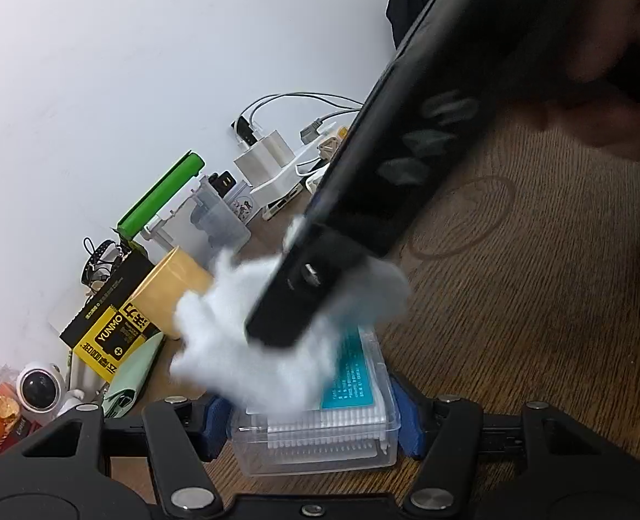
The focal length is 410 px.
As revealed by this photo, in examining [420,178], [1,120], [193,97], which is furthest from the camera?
[193,97]

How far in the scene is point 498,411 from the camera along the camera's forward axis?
0.125 m

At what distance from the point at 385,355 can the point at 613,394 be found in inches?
4.44

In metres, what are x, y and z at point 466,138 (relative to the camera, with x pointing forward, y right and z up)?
(0.075, 0.029, 0.024)

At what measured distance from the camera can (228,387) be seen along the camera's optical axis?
0.129 m

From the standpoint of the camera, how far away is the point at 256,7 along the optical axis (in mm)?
828

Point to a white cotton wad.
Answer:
(260,353)

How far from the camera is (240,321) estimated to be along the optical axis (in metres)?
0.138

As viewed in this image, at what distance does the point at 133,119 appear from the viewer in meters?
0.688

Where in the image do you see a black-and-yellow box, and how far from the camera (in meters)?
[112,326], 0.569 meters

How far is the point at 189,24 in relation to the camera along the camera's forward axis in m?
0.744

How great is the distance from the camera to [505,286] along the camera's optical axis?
0.559 ft

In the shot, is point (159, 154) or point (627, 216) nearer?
point (627, 216)

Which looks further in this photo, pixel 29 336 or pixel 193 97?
pixel 193 97

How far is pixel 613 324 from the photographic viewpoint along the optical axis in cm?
11.6

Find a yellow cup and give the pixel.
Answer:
(172,287)

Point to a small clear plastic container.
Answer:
[320, 441]

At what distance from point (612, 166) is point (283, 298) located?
0.180 m

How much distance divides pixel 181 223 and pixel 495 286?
1.532 feet

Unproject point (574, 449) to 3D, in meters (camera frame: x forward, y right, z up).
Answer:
(0.071, 0.057, -0.041)

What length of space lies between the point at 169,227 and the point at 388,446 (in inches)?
19.29
